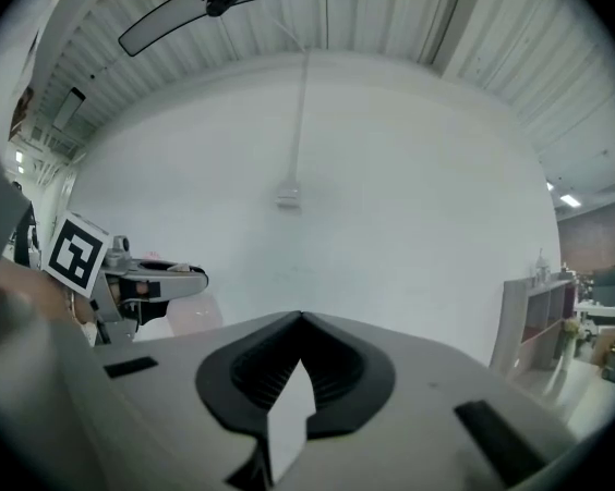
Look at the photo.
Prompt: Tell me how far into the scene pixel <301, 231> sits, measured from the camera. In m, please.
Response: 0.580 m

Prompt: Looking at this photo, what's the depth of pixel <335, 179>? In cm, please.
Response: 59.5 cm

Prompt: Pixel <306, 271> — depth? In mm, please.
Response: 563 mm

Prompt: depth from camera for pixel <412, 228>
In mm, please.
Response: 559 mm

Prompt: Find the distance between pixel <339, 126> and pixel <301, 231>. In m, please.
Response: 0.513 m

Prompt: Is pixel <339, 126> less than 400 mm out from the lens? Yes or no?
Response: no

